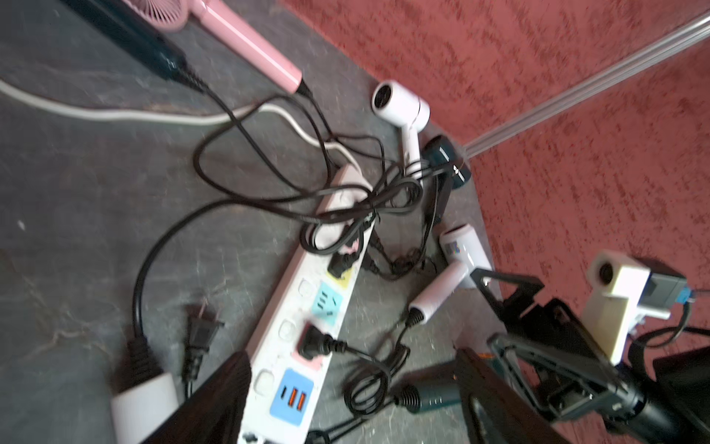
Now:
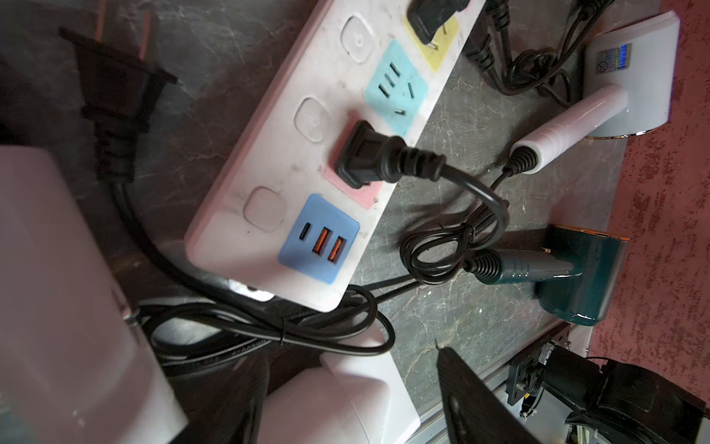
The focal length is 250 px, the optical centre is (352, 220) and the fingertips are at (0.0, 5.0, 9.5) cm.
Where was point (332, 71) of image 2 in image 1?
[295, 305]
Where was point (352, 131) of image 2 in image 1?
[306, 331]
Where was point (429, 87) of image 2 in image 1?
[343, 296]
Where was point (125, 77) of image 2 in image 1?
[208, 331]
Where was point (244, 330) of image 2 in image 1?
out of view
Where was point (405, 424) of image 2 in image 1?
out of view
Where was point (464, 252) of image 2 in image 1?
[384, 389]
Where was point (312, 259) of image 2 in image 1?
[288, 410]
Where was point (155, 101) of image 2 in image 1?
[214, 336]
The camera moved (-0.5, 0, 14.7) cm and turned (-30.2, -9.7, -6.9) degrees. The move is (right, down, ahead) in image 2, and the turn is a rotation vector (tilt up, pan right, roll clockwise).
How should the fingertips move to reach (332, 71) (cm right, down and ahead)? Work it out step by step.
Match in image 1: (295, 305)
Lens distortion: small, but non-square pixels can throw off triangulation
Depth by eye ≈ 11.1 cm
Right of the camera ≈ -0.9 cm
Down from the camera ≈ -6.2 cm
From the fingertips = (right, down, depth) - fingertips = (-0.9, -6.2, 11.1) - (0.0, 5.0, 9.5) = (-0.9, -11.2, 1.6) cm
Would the fingertips close on that exact spot? no
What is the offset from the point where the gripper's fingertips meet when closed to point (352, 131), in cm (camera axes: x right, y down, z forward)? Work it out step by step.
Match in image 1: (306, 331)
Lens distortion: small, but non-square pixels can throw off triangulation
Depth by eye ≈ 11.8 cm
Right of the camera ≈ 0.0 cm
Down from the camera ≈ -4.0 cm
From the fingertips = (right, down, depth) - fingertips = (0.0, -4.0, 11.8) - (0.0, 5.0, 9.5) = (0.0, -9.0, 2.3) cm
Would the fingertips close on that exact spot? no
